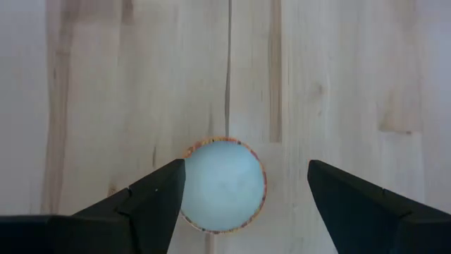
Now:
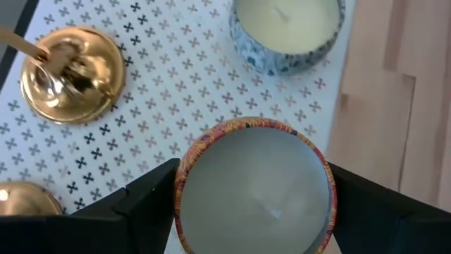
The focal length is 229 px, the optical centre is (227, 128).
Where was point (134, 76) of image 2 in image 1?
out of view
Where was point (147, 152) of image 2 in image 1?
out of view
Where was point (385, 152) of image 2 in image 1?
[203, 80]
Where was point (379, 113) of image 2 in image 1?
[187, 26]
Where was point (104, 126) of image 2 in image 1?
out of view
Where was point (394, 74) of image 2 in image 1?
out of view
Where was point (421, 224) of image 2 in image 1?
on the gripper
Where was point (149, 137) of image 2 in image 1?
out of view
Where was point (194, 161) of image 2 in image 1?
moved
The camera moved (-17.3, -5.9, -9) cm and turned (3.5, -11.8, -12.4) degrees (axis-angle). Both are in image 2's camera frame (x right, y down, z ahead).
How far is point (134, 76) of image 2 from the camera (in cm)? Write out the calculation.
Match in image 1: out of view, so can't triangulate
Estimated depth ≈ 17.6 cm
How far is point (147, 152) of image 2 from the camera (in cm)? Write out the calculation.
Match in image 1: out of view, so can't triangulate
Estimated depth ≈ 17.3 cm
